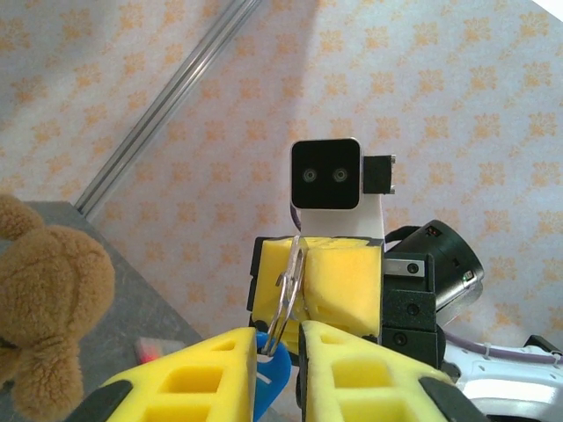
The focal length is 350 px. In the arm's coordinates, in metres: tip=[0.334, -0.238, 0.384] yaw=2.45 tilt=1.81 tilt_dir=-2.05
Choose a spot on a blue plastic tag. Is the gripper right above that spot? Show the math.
Blue plastic tag: at (274, 373)
Spot straight below the gripper: (276, 345)
Error right in the image ~ 0.005 m
Error up in the image ~ -0.004 m
Image right, in the arm's axes = (cos(yaw), sin(yaw)) = (cos(2.45), sin(2.45)) = (-0.770, 0.638)
Image up, in the arm's axes = (-sin(yaw), cos(yaw)) = (-0.638, -0.770)
Move = error right * image right + error up * image up = 0.005 * (-0.770, 0.638) + (-0.004) * (-0.638, -0.770) = (-0.001, 0.006) m
New position = tip + move = (0.334, -0.238) + (-0.001, 0.006) = (0.333, -0.232) m
Distance to move = sqrt((-0.001)**2 + 0.006**2) = 0.006 m
Lined up (within 0.02 m)? 0.006 < 0.02, so yes
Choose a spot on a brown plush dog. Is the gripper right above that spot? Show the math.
Brown plush dog: at (57, 276)
Spot straight below the gripper: (276, 345)
Error right in the image ~ -0.119 m
Error up in the image ~ 0.202 m
Image right, in the arm's axes = (cos(yaw), sin(yaw)) = (cos(2.45), sin(2.45)) = (-0.770, 0.638)
Image up, in the arm's axes = (-sin(yaw), cos(yaw)) = (-0.638, -0.770)
Move = error right * image right + error up * image up = -0.119 * (-0.770, 0.638) + 0.202 * (-0.638, -0.770) = (-0.037, -0.231) m
New position = tip + move = (0.334, -0.238) + (-0.037, -0.231) = (0.297, -0.469) m
Distance to move = sqrt((-0.037)**2 + (-0.231)**2) = 0.234 m
Lined up (within 0.02 m)? 0.234 >= 0.02, so no
